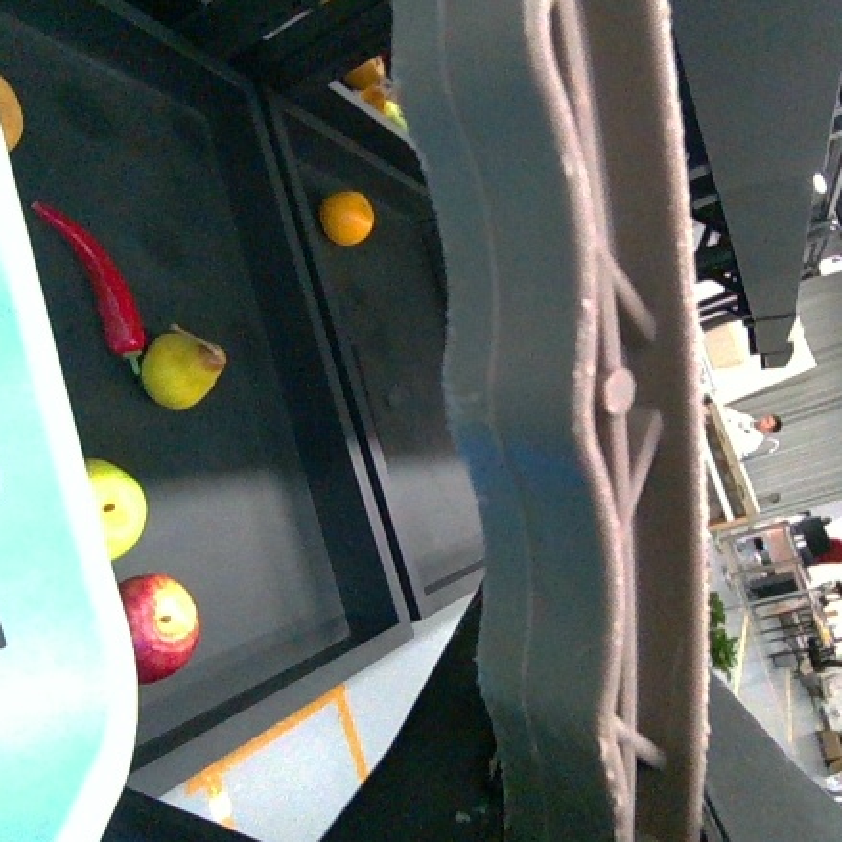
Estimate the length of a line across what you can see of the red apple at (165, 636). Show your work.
Physical size ≈ 7.6 cm
Endpoints: (152, 574), (173, 672)
Size in the image = √((173 - 152)² + (672 - 574)²) = 100 px
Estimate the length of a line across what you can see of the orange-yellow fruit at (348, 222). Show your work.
Physical size ≈ 7.9 cm
Endpoints: (335, 195), (359, 243)
Size in the image = √((359 - 335)² + (243 - 195)²) = 54 px
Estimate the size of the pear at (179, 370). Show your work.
Physical size ≈ 7.1 cm
Endpoints: (162, 405), (196, 337)
Size in the image = √((196 - 162)² + (405 - 337)²) = 76 px
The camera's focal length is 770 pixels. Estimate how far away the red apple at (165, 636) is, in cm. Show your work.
Distance from the camera = focal length · physical size / size in the image = 770 · 7.6 / 100 = 58.5 cm
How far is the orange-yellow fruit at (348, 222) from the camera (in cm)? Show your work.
Distance from the camera = focal length · physical size / size in the image = 770 · 7.9 / 54 = 112.6 cm
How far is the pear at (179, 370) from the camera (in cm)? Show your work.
Distance from the camera = focal length · physical size / size in the image = 770 · 7.1 / 76 = 71.9 cm
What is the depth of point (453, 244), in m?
0.07
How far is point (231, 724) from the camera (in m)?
0.64
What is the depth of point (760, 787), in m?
0.07
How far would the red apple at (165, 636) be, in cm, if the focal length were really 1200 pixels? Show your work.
Distance from the camera = focal length · physical size / size in the image = 1200 · 7.6 / 100 = 91.2 cm
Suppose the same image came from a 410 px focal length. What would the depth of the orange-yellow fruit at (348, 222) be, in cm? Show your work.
Distance from the camera = focal length · physical size / size in the image = 410 · 7.9 / 54 = 60.0 cm
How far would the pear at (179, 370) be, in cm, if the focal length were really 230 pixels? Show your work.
Distance from the camera = focal length · physical size / size in the image = 230 · 7.1 / 76 = 21.5 cm
